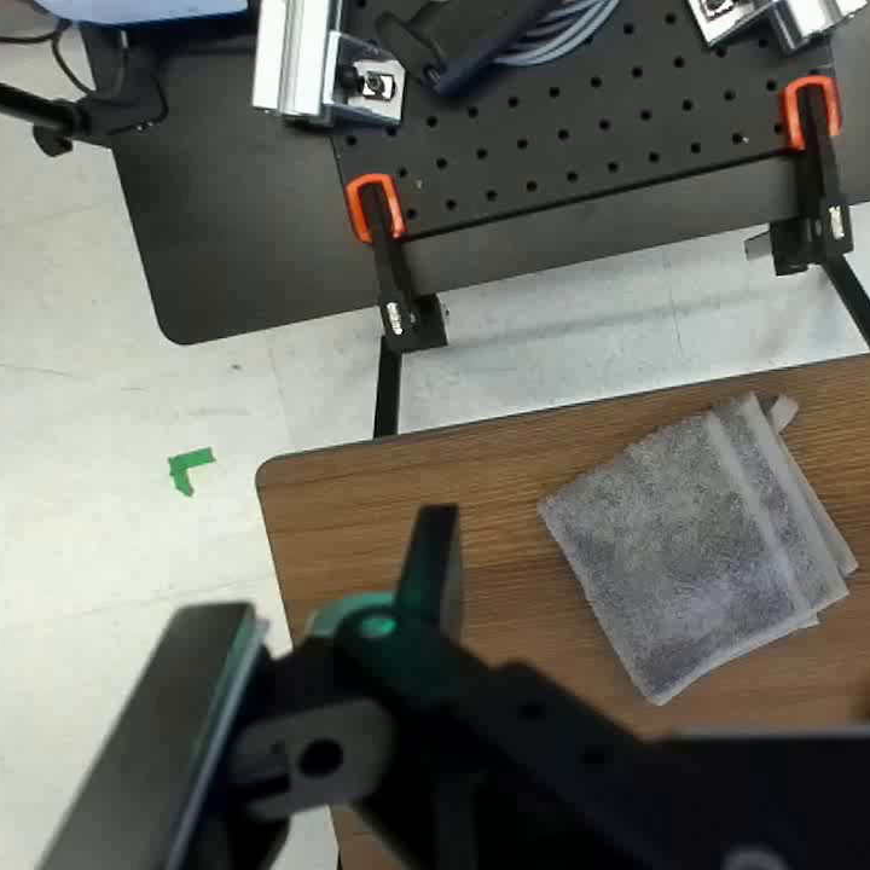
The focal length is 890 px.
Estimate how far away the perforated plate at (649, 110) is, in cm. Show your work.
Real size ≈ 34.5 cm
Opposite edges: (339, 163), (827, 48)
Size in pixels = √((827 − 339)² + (163 − 48)²) = 501 px
Depth = focal length × real size ÷ size in pixels = 890 × 34.5 ÷ 501 = 61.3 cm
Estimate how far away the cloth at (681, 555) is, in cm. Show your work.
Real size ≈ 18.2 cm
Opposite edges: (590, 604), (811, 487)
Size in pixels = √((811 − 590)² + (604 − 487)²) = 250 px
Depth = focal length × real size ÷ size in pixels = 890 × 18.2 ÷ 250 = 64.8 cm
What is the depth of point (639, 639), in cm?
65.9
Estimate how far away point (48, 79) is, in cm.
122.1
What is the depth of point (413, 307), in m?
0.622
